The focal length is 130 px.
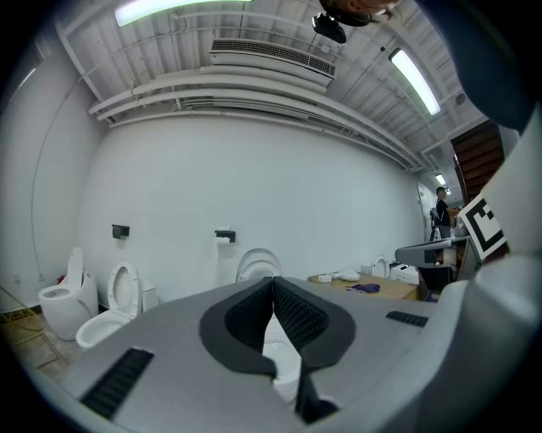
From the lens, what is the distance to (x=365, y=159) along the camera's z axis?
1.789 meters

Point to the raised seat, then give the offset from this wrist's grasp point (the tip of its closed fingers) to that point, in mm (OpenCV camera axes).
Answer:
[257,264], offset (-110, 282, 751)

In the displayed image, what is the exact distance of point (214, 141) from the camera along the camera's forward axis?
1232 millimetres

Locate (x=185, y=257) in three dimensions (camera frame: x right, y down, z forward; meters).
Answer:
(-0.767, 0.366, 0.984)

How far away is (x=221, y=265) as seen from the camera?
3.443 feet

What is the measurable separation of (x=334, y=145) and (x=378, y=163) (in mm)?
1122

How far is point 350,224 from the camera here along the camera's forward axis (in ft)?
4.786

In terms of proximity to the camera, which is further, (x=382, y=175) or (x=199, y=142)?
(x=382, y=175)

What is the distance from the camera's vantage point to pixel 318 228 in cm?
133.8

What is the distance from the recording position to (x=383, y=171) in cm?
189.1

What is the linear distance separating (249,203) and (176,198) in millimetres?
708

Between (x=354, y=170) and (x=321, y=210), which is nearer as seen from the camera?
(x=321, y=210)

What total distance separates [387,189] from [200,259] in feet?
9.688

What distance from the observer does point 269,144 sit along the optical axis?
1382mm

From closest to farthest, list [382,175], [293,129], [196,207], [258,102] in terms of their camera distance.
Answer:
1. [196,207]
2. [258,102]
3. [293,129]
4. [382,175]

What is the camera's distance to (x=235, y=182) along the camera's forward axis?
1.213 meters

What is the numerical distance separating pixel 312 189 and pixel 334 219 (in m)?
0.448

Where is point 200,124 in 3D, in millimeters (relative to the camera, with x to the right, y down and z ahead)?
(-851, -1098, 1223)
